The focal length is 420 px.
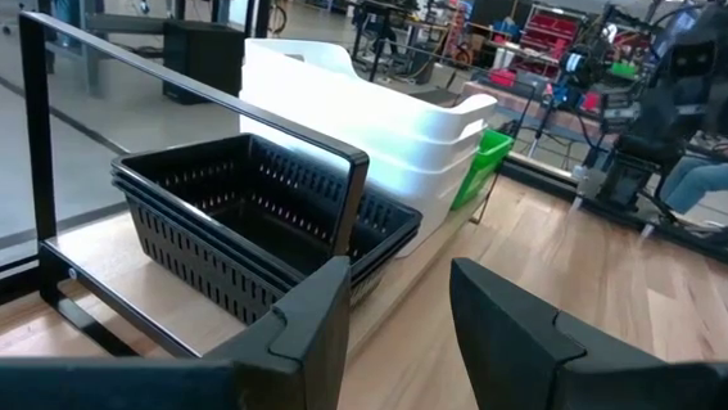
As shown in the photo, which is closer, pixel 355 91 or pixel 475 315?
pixel 475 315

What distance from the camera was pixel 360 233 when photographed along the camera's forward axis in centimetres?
28.9

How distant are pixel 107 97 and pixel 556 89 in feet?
9.782

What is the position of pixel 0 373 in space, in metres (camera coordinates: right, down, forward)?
(-0.029, 0.014, 0.034)

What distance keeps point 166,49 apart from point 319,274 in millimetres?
3077

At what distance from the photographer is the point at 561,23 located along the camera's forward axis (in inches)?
130.20

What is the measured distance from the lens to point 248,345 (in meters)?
0.062

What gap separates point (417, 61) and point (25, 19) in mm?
4341

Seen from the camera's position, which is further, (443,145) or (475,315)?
(443,145)

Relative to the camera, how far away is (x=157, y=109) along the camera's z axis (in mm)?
3020

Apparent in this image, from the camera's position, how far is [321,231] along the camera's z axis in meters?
0.306

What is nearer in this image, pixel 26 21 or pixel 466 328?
pixel 466 328

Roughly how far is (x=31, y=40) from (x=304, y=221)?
0.186 metres

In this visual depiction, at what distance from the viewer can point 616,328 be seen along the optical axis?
393 millimetres

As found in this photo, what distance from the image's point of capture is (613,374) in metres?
0.048

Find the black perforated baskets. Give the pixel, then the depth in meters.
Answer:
(252,221), 0.320 meters

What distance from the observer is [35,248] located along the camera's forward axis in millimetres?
295

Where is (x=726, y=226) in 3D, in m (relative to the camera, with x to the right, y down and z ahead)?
(0.538, 0.032, 0.602)
